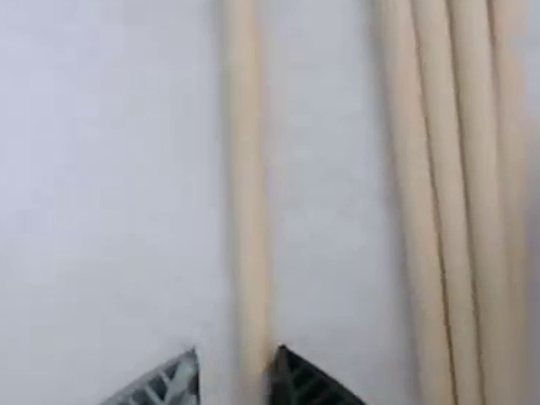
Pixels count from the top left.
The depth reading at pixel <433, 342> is 14.3 cm.
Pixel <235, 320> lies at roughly 14.7 cm from the camera.
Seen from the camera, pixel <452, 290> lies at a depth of 14.2 cm.
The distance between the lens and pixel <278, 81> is 14.2 cm.
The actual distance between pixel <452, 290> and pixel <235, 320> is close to 4.8 cm.
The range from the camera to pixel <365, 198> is 14.4 cm.
